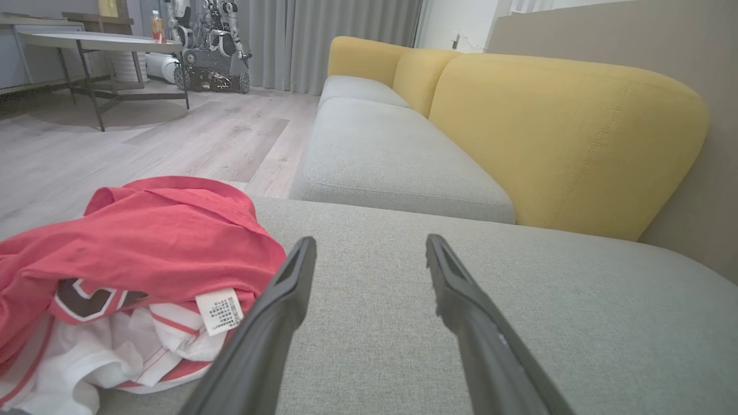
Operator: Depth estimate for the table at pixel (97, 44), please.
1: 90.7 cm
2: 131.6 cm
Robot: 2
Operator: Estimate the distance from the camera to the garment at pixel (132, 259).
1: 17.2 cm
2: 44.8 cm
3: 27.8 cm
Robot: 1
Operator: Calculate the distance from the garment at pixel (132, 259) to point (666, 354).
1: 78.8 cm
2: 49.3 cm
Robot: 2
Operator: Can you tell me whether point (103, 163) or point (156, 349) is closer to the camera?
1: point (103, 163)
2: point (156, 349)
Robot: 2
